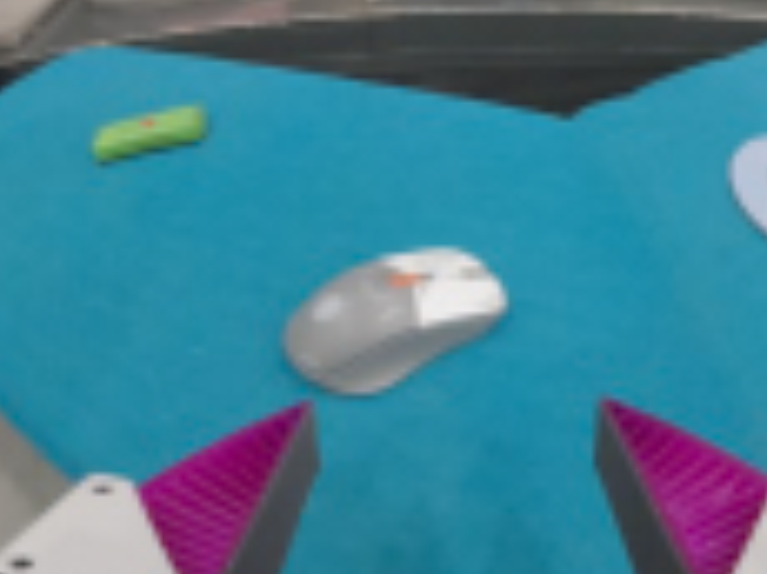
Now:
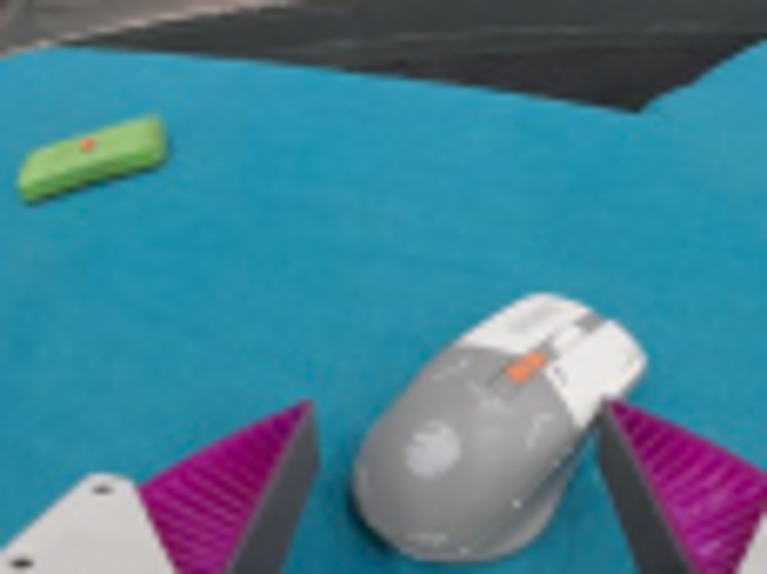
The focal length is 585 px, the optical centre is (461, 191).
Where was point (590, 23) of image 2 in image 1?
[566, 44]
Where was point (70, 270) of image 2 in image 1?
[132, 207]
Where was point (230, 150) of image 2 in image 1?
[253, 133]
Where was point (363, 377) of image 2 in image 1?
[320, 273]
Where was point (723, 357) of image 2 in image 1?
[567, 283]
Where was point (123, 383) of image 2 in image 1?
[165, 273]
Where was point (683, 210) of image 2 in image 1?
[572, 188]
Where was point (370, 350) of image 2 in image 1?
[327, 259]
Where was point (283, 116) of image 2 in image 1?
[294, 111]
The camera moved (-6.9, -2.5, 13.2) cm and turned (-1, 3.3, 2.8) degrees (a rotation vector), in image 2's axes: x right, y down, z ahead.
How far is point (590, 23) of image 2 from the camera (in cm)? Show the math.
In image 1: (566, 44)
Lens distortion: too large to triangulate
Depth ≈ 73.1 cm
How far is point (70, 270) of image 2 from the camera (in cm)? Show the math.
In image 1: (132, 207)
Lens distortion: too large to triangulate
Depth ≈ 27.0 cm
